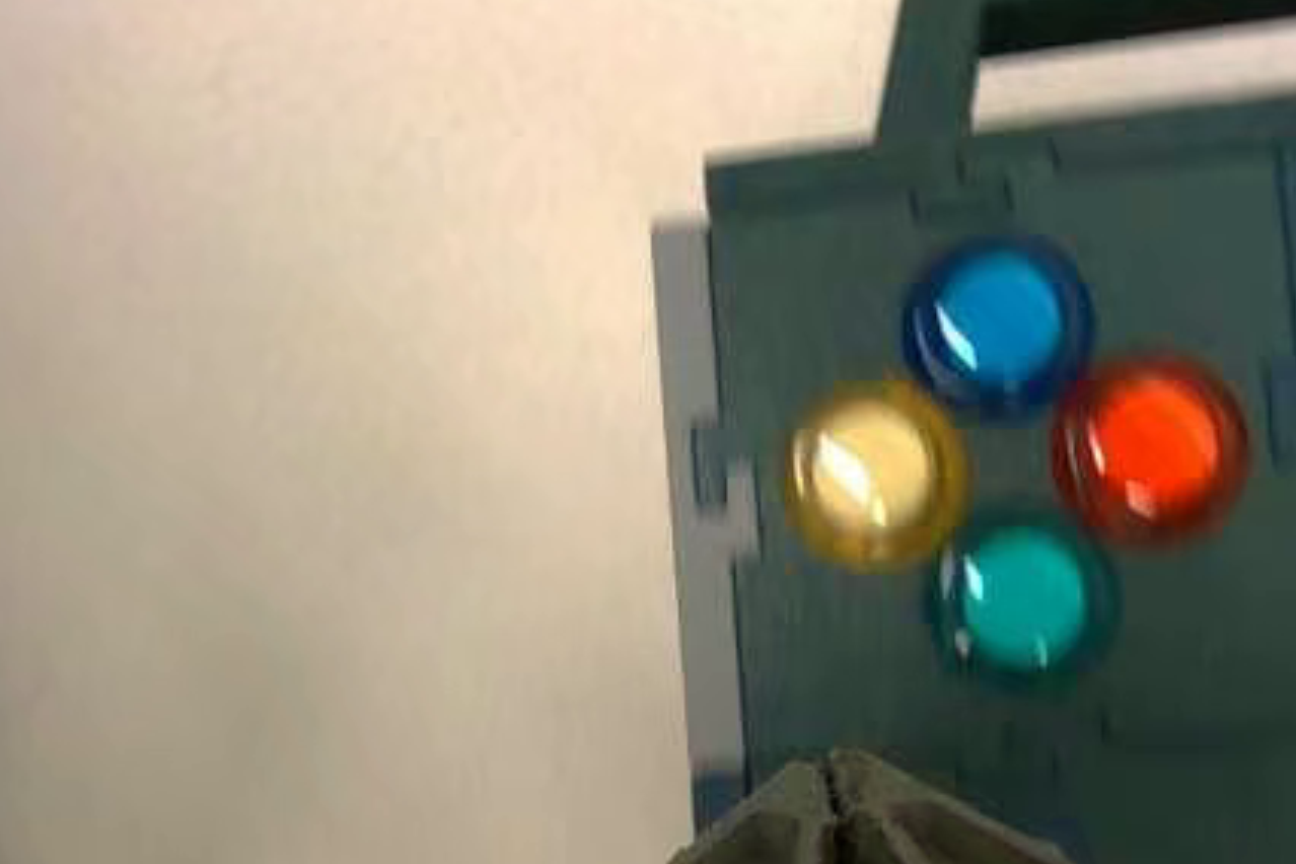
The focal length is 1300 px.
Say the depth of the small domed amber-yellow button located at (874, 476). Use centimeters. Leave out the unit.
22.4
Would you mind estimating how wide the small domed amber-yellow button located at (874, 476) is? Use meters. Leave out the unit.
0.031
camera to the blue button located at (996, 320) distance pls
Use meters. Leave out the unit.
0.221
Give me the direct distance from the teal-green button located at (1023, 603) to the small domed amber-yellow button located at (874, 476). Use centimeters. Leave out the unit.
3.3
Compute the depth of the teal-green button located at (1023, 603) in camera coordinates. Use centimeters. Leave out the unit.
21.9
